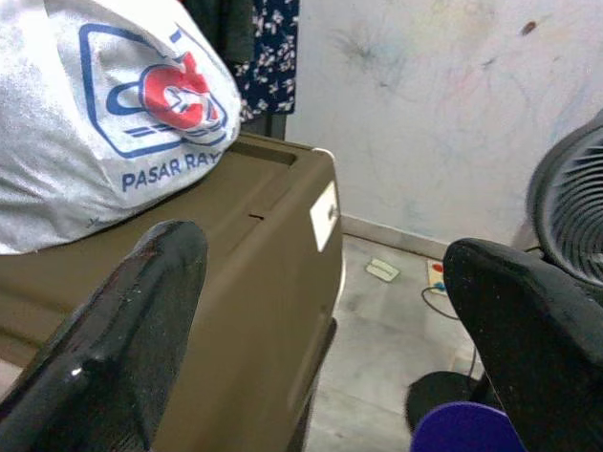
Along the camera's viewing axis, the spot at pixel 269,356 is 0.315 meters out.
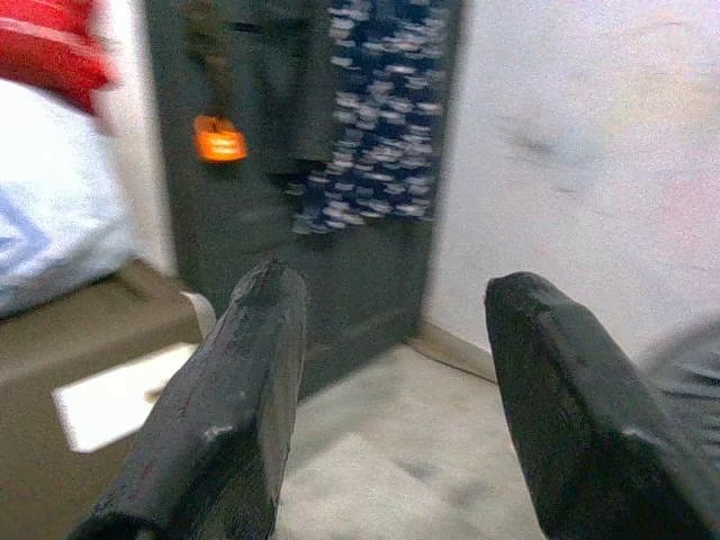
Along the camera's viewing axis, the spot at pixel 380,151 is 1.040 meters out.
